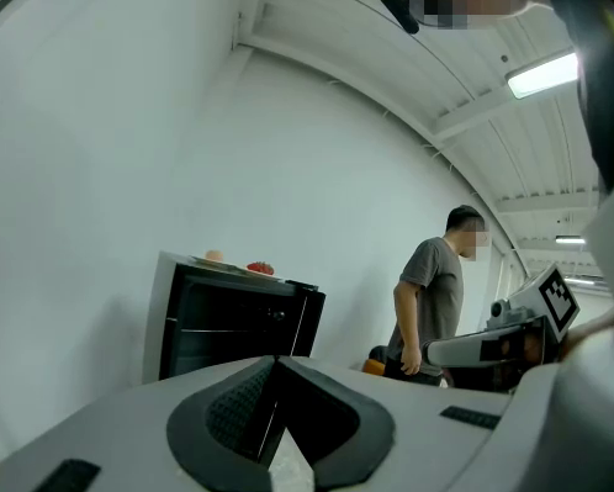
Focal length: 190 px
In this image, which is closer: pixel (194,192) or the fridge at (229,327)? The fridge at (229,327).
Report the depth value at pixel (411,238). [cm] 167.7cm.
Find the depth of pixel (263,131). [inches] 45.2in.
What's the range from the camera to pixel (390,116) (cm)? 164.2cm.
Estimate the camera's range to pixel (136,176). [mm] 566mm.
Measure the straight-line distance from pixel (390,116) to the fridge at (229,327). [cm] 218.6cm.
